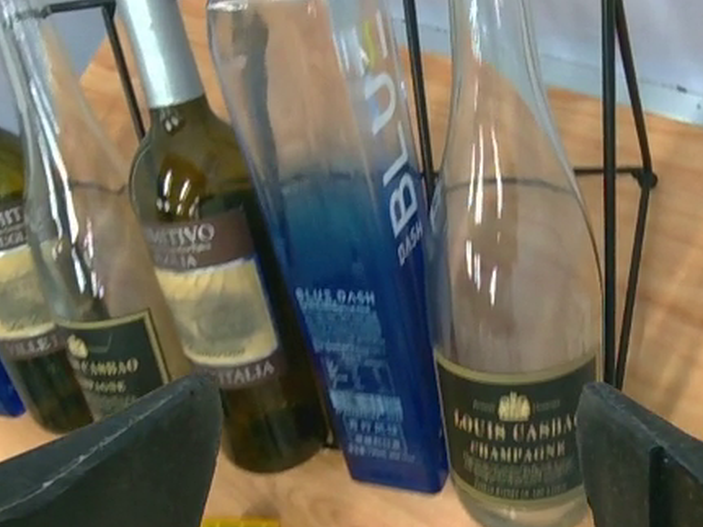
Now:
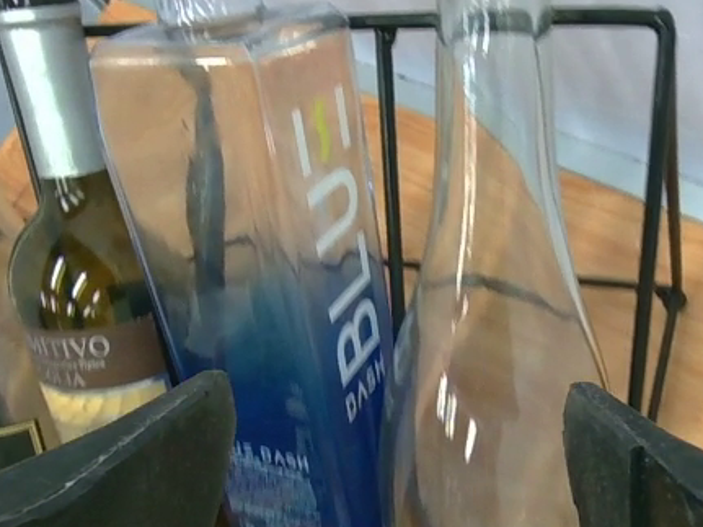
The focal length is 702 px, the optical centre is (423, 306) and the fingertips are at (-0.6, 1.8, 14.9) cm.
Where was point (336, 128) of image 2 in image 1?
[378, 42]
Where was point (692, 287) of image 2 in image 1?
[661, 168]
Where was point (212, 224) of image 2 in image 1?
[288, 129]
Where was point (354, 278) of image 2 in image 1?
[396, 157]
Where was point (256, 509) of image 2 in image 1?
[334, 346]
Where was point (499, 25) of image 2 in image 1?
out of view
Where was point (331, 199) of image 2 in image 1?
[377, 96]
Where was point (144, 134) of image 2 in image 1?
[239, 62]
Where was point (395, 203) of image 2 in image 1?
[422, 101]
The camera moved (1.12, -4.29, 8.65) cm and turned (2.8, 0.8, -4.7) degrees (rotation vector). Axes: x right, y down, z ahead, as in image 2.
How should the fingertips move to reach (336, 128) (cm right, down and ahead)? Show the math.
Same point in image 1: (378, 42)
Lens distortion: small
Corrected for the turn = (378, 42) rotated by (-2.8, -0.8, 4.7) degrees = (389, 77)
Parallax in x = 389 − 336 = 53 px
Pixels from centre = 389 − 423 = -34 px
Depth = (focal length × move right − pixels from centre × move ahead) / parallax = (702 × 1.12 − (-34) × 8.65) / 53 = (786.24 − (-294.1)) / 53 = 1080.34 / 53 = 20.4 cm
Right of the camera = (x − centre x) × depth / focal length = (336 − 423) × 20.4 / 702 = -2.5 cm
Down from the camera = (y − centre y) × depth / focal length = (128 − 306) × 20.4 / 702 = -5.2 cm
Offset = (right, down, depth) − fingertips = (-2.5, -5.2, 20.4) − (-0.6, 1.8, 14.9) = (-1.9, -7.0, 5.5) cm
Between the fingers? no
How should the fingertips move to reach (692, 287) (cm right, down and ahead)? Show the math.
Same point in image 1: (661, 168)
Lens distortion: small
Corrected for the turn = (661, 168) rotated by (-2.8, -0.8, 4.7) degrees = (657, 223)
Parallax in y = 223 − 287 = -64 px
Pixels from centre = 223 − 306 = -83 px
Depth = (focal length × move down − pixels from centre × move ahead) / parallax = (702 × (-4.29) − (-83) × 8.65) / (-64) = (-3011.58 − (-717.95)) / (-64) = -2293.63 / (-64) = 35.8 cm
Right of the camera = (x − centre x) × depth / focal length = (692 − 423) × 35.8 / 702 = 13.7 cm
Down from the camera = (y − centre y) × depth / focal length = (287 − 306) × 35.8 / 702 = -1.0 cm
Offset = (right, down, depth) − fingertips = (13.7, -1.0, 35.8) − (-0.6, 1.8, 14.9) = (14.3, -2.8, 20.9) cm
Between the fingers? no
